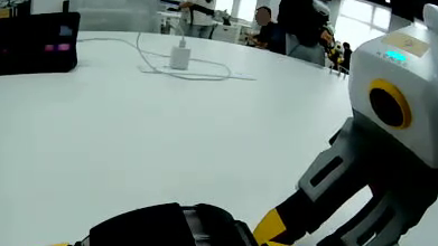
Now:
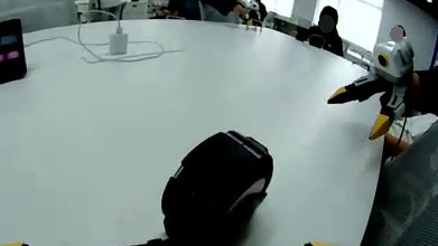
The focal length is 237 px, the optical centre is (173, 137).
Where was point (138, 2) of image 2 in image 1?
[229, 27]
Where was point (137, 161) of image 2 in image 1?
[127, 195]
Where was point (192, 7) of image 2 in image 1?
[278, 39]
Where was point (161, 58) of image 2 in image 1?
[225, 83]
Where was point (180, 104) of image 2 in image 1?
[221, 139]
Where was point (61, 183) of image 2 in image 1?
[34, 191]
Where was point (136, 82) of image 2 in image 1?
[182, 102]
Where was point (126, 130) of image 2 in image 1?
[137, 153]
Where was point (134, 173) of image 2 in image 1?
[115, 209]
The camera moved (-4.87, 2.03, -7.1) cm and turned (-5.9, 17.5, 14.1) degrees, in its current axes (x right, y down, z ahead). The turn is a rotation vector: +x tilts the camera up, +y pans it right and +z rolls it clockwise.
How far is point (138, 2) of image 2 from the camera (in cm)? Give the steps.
In image 1: (229, 27)
Lens distortion: too large to triangulate
Depth by eye ≈ 317.1 cm
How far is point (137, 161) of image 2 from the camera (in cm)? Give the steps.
In image 1: (127, 195)
Lens distortion: small
Without the rotation = (127, 195) rotated by (5.9, -17.5, -14.1) degrees = (62, 194)
Disparity in x = 62 − 137 = -75 px
Pixels from centre = 62 − 173 = -111 px
Depth = (focal length × move right − pixels from centre × move ahead) / disparity = (237 × (-4.87) − (-111) × (-7.1)) / (-75) = (-1154.19 − 788.1) / (-75) = -1942.29 / (-75) = 25.9 cm
